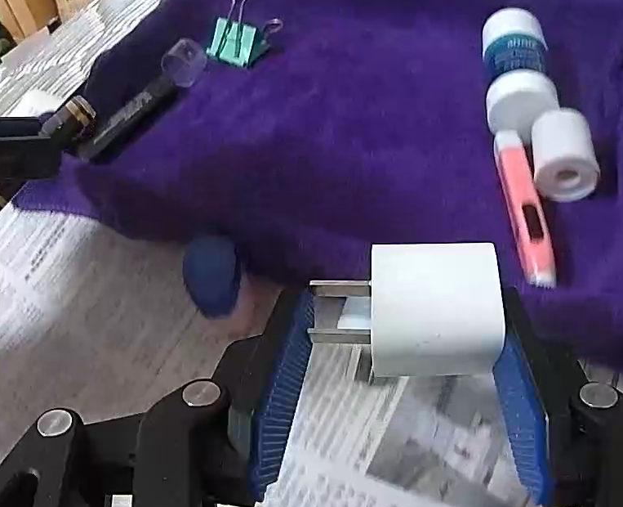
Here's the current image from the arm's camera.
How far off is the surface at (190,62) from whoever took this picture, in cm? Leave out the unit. 30.4
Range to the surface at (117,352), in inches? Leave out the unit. 8.7
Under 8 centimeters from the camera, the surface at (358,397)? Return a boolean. false
